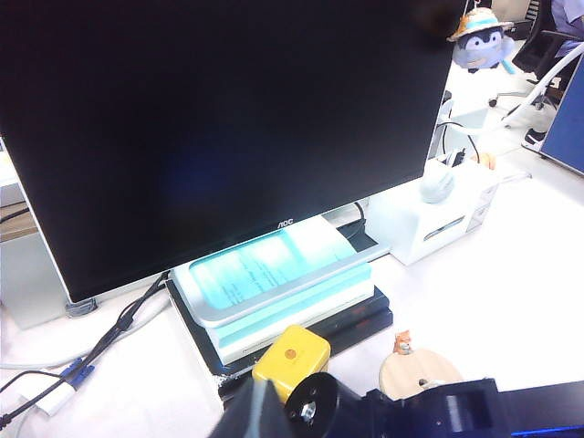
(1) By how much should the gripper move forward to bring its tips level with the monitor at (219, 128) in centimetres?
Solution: 35
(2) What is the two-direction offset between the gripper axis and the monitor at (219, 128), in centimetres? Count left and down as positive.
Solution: 8, 4
